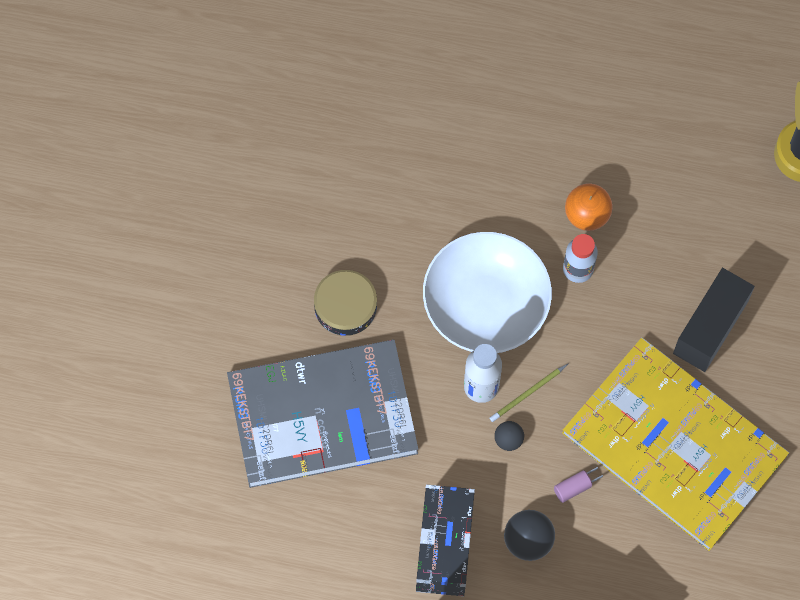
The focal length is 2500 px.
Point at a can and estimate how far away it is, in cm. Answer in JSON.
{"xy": [345, 302], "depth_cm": 336.3}
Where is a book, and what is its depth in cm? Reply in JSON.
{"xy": [322, 413], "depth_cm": 332.4}
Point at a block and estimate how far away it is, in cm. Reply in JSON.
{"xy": [713, 319], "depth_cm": 332.4}
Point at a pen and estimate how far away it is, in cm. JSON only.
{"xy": [527, 393], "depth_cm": 335.1}
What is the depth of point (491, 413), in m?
3.350
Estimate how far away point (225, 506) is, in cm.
330.7
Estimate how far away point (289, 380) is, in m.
3.338
